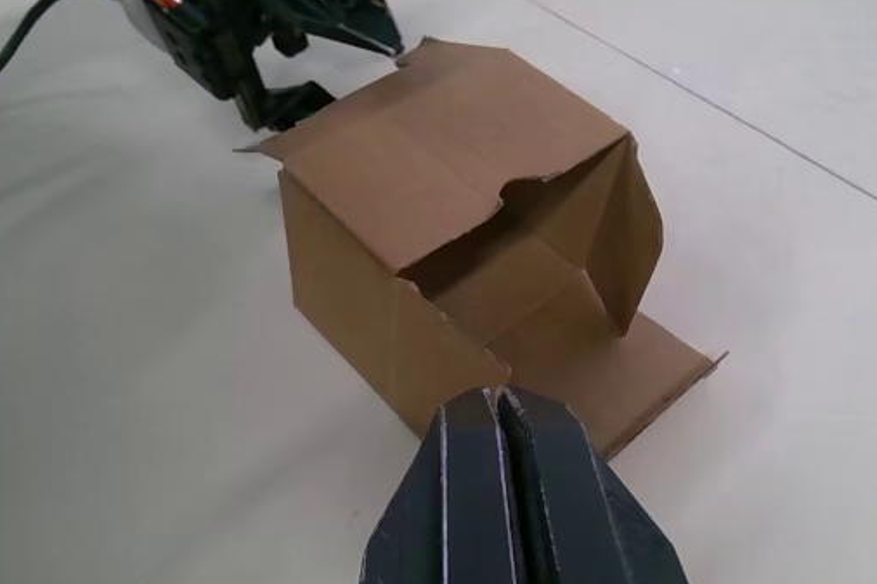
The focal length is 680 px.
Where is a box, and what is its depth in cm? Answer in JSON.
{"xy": [475, 224], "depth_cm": 19.7}
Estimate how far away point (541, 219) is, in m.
0.268
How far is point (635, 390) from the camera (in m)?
0.231
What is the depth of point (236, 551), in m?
0.202
